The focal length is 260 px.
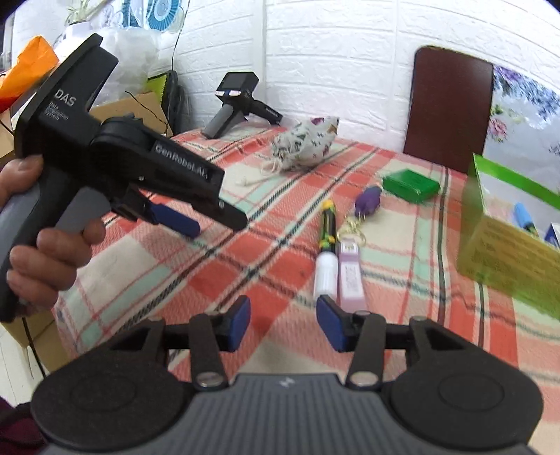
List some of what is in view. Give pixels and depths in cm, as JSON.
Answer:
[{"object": "pink tube", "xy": [350, 276], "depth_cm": 18.9}, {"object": "small green box", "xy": [411, 184], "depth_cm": 30.2}, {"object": "open green box", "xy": [507, 259], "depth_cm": 16.5}, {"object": "printed drawstring pouch", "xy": [304, 143], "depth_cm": 34.4}, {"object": "purple bear keychain", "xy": [368, 201], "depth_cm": 26.8}]

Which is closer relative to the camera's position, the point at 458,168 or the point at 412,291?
the point at 412,291

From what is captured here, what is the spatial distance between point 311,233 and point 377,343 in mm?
185

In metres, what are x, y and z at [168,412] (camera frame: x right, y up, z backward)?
(-0.025, -0.036, -0.041)

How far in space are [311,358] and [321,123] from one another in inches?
14.22

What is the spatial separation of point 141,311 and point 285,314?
4.37 inches

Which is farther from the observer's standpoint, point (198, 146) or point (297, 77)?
point (297, 77)

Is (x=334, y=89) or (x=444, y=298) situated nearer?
(x=444, y=298)

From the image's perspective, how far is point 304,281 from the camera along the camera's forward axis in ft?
0.664

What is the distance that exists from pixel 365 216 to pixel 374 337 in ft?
0.698

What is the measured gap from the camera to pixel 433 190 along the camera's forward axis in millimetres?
304

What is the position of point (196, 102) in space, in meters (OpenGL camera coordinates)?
(-0.295, 0.451, -0.729)

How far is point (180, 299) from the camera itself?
0.606 feet

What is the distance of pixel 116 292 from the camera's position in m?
0.184

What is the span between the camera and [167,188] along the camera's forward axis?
0.488ft

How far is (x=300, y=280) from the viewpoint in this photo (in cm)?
20.3

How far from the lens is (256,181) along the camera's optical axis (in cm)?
33.6

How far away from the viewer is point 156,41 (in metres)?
0.564
